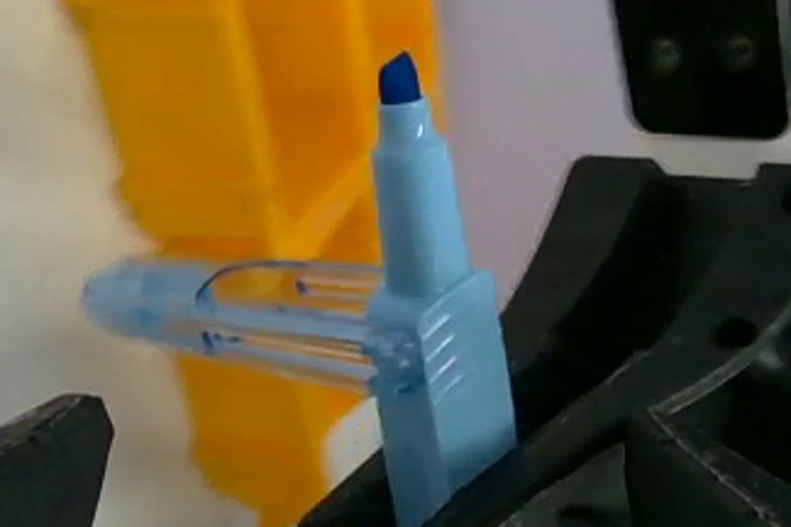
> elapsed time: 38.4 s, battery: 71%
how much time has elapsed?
38.4 s
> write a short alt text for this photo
a light blue marker with its cap off stands among black gripper parts, with a yellow-orange plastic object blurred behind it.
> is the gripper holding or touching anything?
it seems to be touching a light blue highlighter-style marker, which rests against its black part.
> left or right of the jaws: the orange tray at 228,15
left
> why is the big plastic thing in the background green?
it isn't green, it's a yellow-orange colour.
> Say the depth of the orange tray at 228,15.
363 mm
